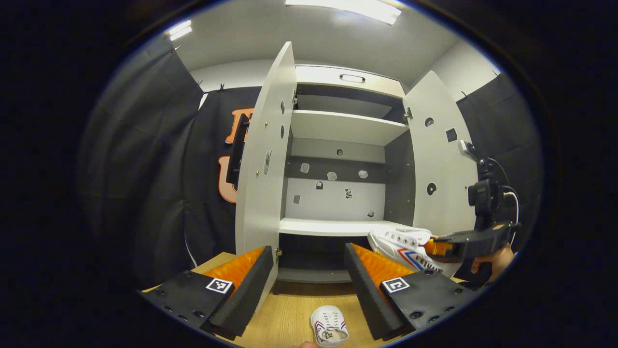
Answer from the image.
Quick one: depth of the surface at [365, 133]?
Depth: 24.0in.
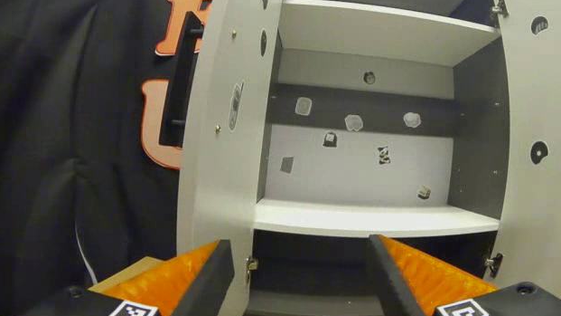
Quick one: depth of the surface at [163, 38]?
Depth: 36.1in.
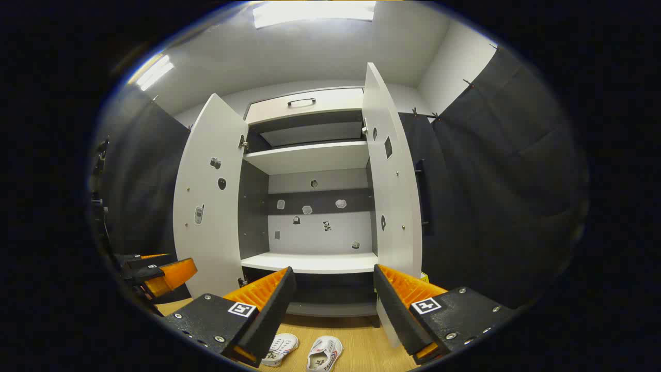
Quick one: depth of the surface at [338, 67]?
Depth: 61.7in.
